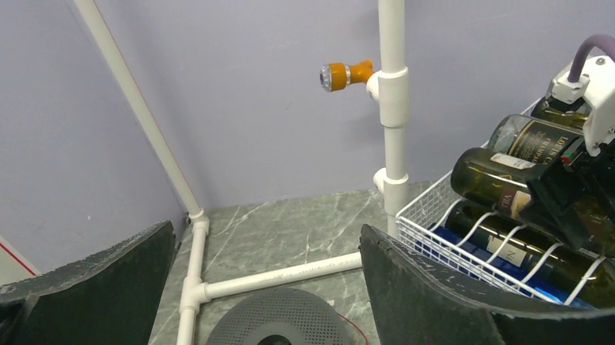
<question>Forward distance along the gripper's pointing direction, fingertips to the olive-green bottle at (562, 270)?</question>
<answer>10.0 centimeters.</answer>
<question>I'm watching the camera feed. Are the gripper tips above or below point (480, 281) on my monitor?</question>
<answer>Above.</answer>
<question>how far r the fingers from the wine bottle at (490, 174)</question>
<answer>40.3 centimeters.</answer>
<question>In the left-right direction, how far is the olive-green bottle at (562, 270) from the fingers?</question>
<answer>33.8 centimeters right.</answer>
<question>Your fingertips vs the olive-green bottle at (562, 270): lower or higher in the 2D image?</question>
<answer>Higher.</answer>
